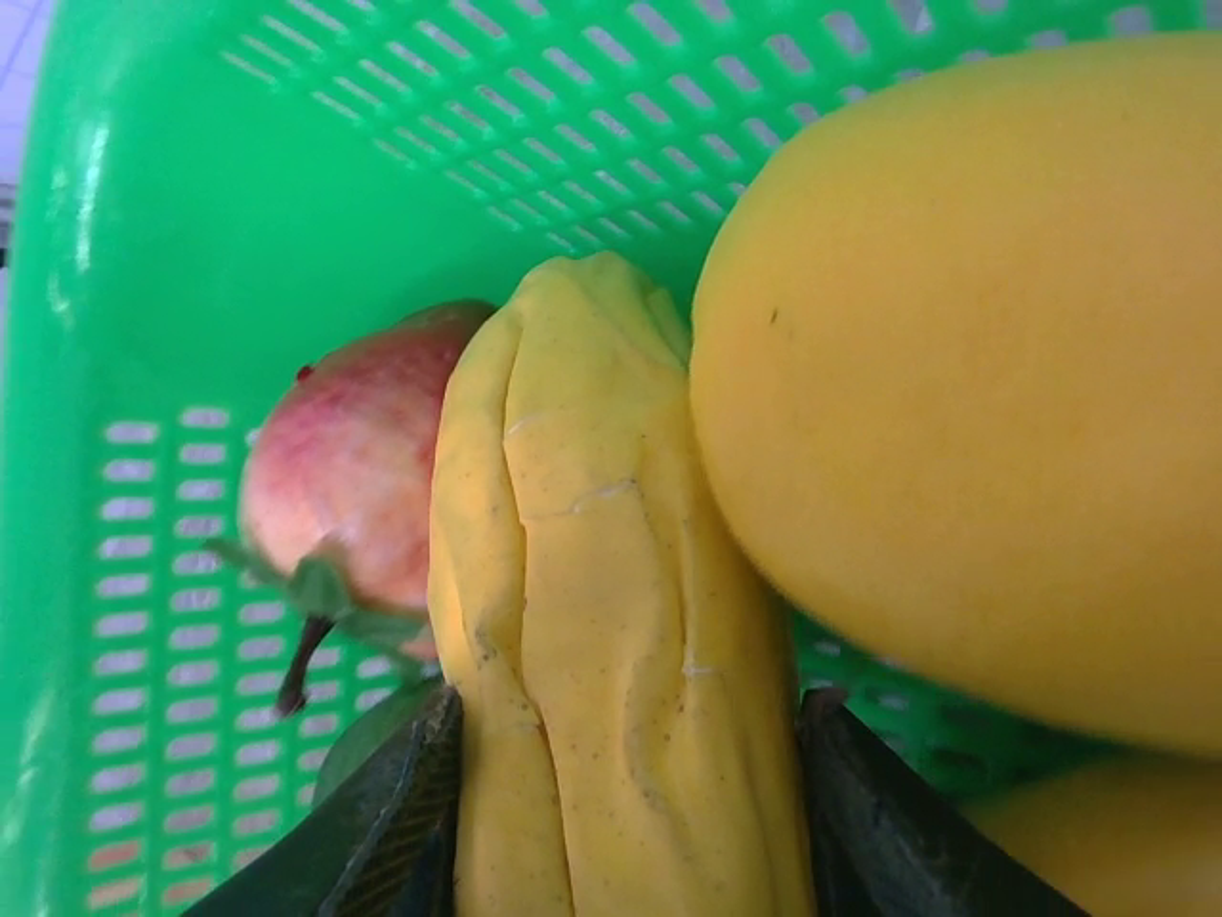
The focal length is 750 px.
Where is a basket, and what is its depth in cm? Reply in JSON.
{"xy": [260, 180], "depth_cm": 12.6}
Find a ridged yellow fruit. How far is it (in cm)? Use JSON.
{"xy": [613, 640], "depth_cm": 8.1}
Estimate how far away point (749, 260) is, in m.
0.076
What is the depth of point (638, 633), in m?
0.080
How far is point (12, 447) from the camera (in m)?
0.130
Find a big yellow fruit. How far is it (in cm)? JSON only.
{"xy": [957, 358], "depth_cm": 6.1}
